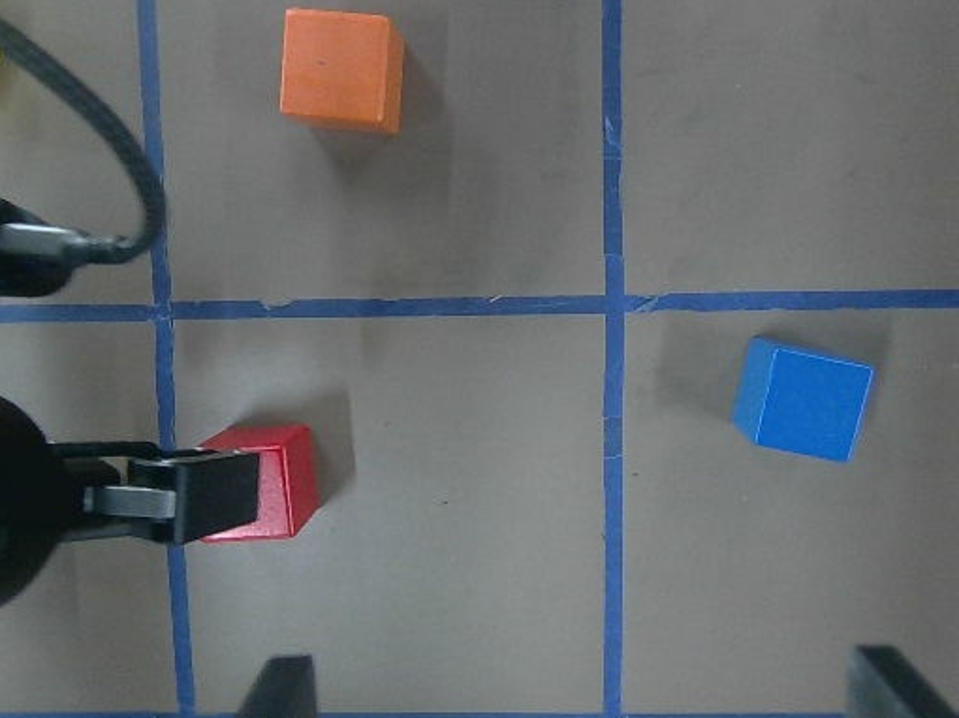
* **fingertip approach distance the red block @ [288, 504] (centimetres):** 27.4
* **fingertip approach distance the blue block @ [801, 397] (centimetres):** 26.5
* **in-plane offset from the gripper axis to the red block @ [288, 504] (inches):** left by 4.9, then down by 1.9
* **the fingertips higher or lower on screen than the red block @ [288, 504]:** lower
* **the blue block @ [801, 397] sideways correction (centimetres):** right by 12.7
